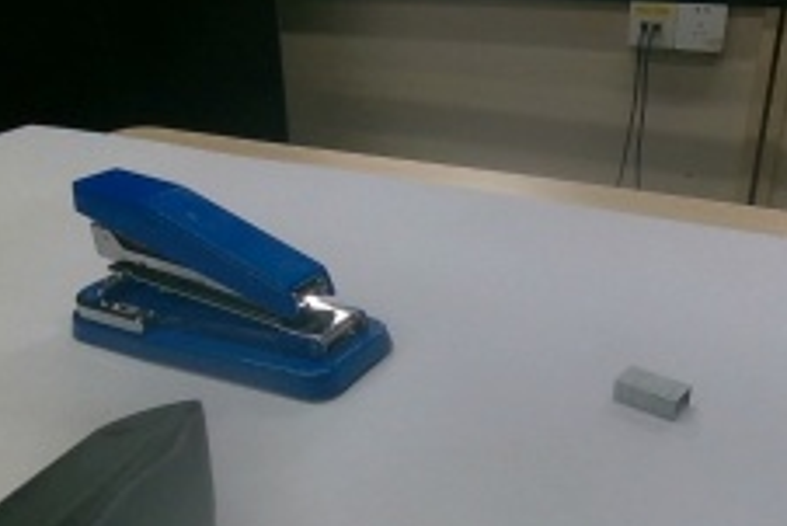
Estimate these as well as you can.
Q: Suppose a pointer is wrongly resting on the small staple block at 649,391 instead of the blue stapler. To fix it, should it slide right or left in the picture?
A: left
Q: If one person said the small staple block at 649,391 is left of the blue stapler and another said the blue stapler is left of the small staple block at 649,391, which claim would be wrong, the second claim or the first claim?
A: the first claim
